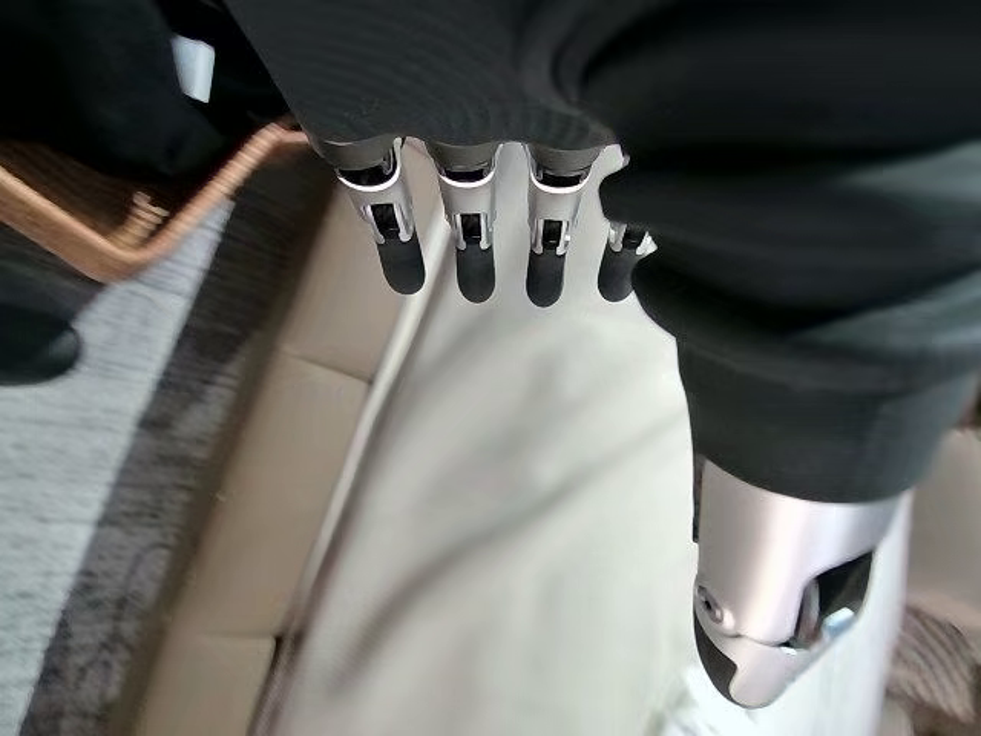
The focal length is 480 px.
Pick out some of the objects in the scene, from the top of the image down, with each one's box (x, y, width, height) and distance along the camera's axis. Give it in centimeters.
- brown wicker basket: [0, 123, 308, 159]; 38.0 cm
- gray rug: [0, 155, 328, 581]; 48.5 cm

